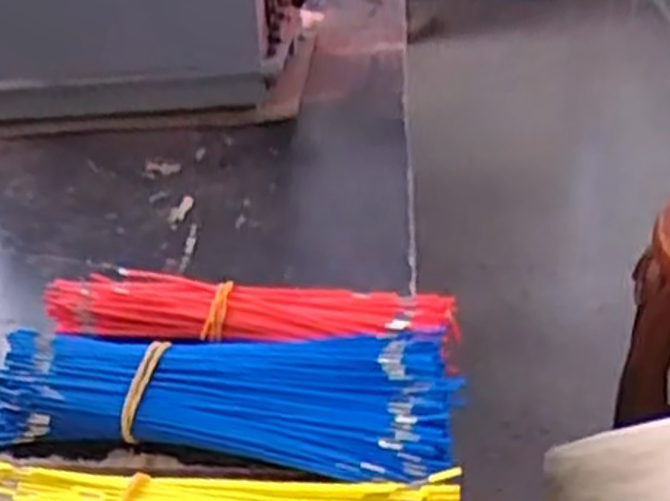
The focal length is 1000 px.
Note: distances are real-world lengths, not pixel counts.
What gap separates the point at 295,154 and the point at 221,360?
31.9cm

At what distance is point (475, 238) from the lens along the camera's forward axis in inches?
63.47

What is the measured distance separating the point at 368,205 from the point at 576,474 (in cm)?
25.1

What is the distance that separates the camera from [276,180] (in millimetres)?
767

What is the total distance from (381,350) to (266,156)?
331mm

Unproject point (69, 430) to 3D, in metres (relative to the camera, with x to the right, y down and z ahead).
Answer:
(-0.138, 0.093, 0.500)

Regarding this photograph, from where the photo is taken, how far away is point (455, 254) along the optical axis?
1561mm

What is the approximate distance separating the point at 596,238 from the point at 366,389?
1.236 meters

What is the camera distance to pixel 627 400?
1.025 m

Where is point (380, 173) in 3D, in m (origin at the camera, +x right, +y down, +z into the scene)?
(0.033, -0.058, 0.783)

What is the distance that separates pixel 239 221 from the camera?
720mm

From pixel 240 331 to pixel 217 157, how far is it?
0.287 metres

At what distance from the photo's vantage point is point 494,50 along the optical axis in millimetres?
2609

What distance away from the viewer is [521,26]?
261.9cm

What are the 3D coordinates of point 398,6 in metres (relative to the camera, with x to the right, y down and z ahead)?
(0.067, -0.269, 1.160)

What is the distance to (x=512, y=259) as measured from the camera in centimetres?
158.6

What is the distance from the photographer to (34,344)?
531 mm

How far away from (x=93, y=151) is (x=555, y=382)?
2.743 feet
